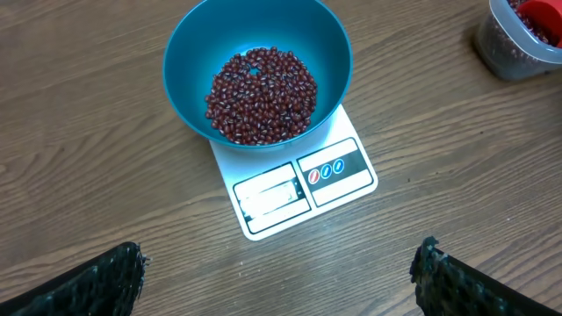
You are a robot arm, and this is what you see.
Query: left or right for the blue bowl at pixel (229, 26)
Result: left
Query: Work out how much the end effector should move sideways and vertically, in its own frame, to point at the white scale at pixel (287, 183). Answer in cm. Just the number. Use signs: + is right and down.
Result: 0.6, 8.4
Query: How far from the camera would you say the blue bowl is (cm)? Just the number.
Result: 30.0
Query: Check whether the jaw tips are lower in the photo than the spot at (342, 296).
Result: no
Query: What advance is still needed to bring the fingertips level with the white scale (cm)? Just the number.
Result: 18.8
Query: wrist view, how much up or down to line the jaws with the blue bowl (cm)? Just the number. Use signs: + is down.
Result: -6.5
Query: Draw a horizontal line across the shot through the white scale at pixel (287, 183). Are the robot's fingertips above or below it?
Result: below
